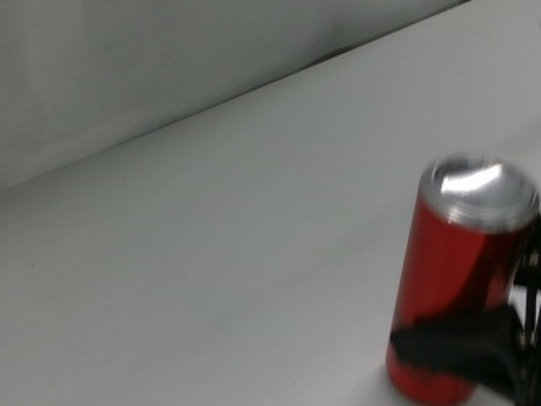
Prompt: What depth would a depth sensor at the camera report for the point at 522,93? Give it in millimetres. Answer in a sentence.
Response: The picture puts the point at 522,93 at a depth of 601 millimetres.

Prompt: is the white worktop at 223,252 nearer to camera compared to the point at 174,117
Response: Yes

Prompt: farther from camera: the point at 254,182 than the point at 465,367?
Response: Yes

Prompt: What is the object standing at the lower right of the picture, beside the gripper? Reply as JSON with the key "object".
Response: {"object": "red can with a silver top"}

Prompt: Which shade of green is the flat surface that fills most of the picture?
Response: It isn't green; it's whitish-grey.

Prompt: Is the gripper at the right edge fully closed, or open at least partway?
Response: Open at least partway

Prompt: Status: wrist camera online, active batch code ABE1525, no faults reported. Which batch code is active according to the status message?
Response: The active batch code is ABE1525.

Prompt: depth from camera for the can at 463,304
Give it in millimetres. Answer in a sentence.
Response: From the lens, the can at 463,304 is about 345 millimetres away.

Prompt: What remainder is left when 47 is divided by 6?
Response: Dividing 47 by 6 leaves a remainder of 5.

